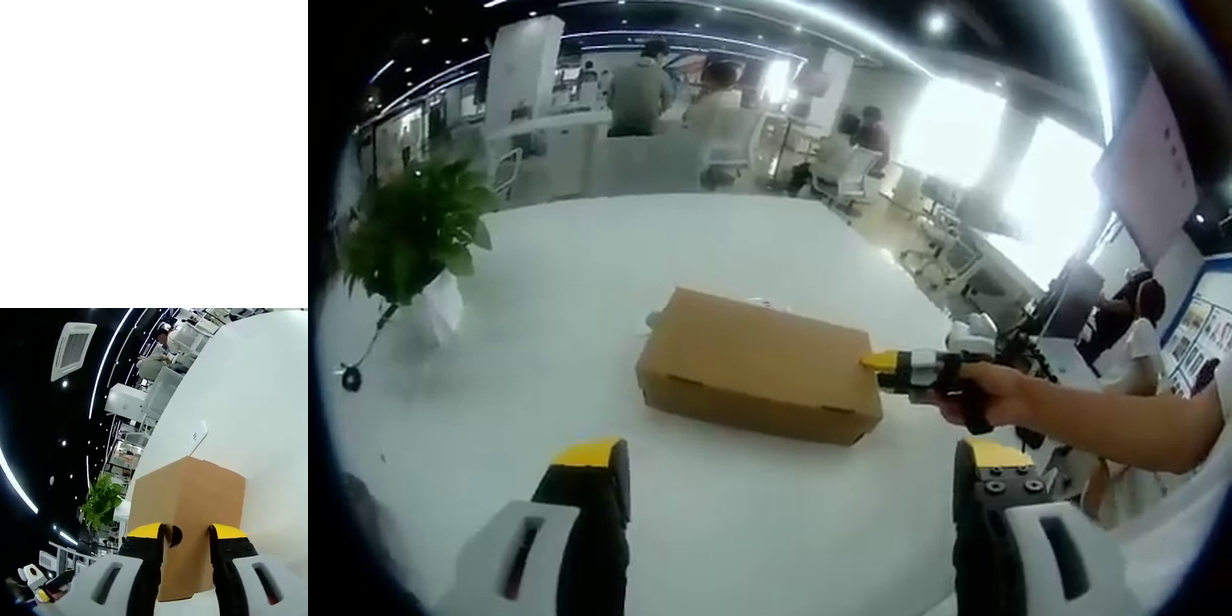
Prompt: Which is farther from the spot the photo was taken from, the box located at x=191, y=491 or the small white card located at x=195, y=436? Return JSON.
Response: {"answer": "small white card"}

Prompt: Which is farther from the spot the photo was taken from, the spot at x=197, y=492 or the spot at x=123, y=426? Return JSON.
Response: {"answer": "spot at x=123, y=426"}

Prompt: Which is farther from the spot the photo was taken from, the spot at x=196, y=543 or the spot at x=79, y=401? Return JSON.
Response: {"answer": "spot at x=79, y=401"}

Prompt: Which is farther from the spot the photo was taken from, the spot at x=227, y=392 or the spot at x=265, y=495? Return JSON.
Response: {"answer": "spot at x=227, y=392"}

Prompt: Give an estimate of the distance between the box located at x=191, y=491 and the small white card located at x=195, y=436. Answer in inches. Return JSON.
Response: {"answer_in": 9.5}

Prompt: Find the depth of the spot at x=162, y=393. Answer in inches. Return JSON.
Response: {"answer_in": 38.8}

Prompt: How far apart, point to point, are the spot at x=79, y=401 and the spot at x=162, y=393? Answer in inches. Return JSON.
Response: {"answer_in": 138.6}

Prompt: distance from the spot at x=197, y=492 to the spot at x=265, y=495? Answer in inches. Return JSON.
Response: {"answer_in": 3.3}

